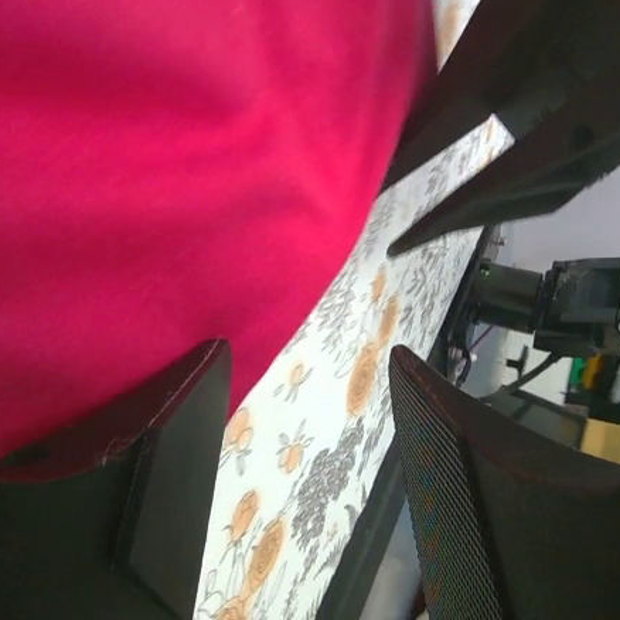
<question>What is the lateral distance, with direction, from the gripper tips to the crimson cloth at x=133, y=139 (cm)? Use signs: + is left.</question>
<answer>3.6</answer>
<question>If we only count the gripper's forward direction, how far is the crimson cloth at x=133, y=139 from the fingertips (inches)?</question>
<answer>0.7</answer>
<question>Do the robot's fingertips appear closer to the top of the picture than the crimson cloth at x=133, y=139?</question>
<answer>no</answer>
